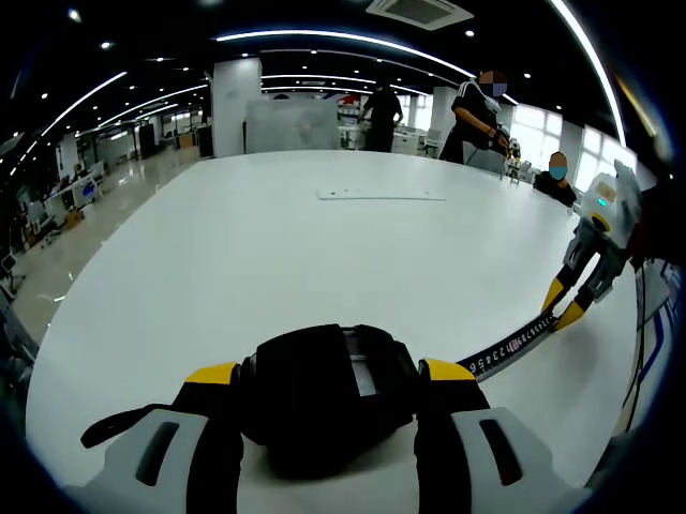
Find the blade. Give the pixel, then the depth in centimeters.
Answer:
[513, 345], 16.0 centimeters

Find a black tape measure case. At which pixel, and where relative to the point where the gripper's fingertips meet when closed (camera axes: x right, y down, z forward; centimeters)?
(327, 391), offset (-0.7, -1.4, -4.7)

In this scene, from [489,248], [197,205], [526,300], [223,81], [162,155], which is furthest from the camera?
[162,155]

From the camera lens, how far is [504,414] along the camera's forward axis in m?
0.048

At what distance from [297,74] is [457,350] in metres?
6.812

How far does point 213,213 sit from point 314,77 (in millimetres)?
6678

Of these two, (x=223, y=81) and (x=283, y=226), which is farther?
(x=223, y=81)

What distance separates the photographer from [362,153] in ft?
3.059

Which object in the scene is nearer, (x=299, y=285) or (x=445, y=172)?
(x=299, y=285)

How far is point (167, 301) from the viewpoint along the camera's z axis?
0.614ft

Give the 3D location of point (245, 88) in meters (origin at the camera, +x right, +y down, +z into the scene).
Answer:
(-1.699, -3.231, 3.061)

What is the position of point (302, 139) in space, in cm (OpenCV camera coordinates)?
(-16.1, -57.1, 94.6)

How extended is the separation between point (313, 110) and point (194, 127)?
14.941 ft

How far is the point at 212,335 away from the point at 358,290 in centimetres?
14.4

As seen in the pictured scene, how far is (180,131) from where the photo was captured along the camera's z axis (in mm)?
3529

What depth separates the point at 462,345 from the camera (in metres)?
0.171

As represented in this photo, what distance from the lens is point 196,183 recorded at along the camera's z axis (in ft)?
1.696

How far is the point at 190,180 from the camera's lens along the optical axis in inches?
21.61

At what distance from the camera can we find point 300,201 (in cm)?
40.3
